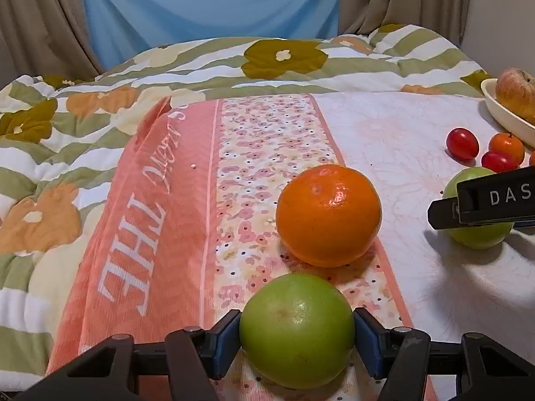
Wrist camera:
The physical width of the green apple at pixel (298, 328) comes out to forty-eight millimetres.
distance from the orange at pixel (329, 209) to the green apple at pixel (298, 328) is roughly seventy-three millimetres
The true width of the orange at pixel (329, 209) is sixty millimetres.
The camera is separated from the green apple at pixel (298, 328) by one hundred twenty-one millimetres.
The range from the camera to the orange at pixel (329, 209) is one hundred seventy-two millimetres.
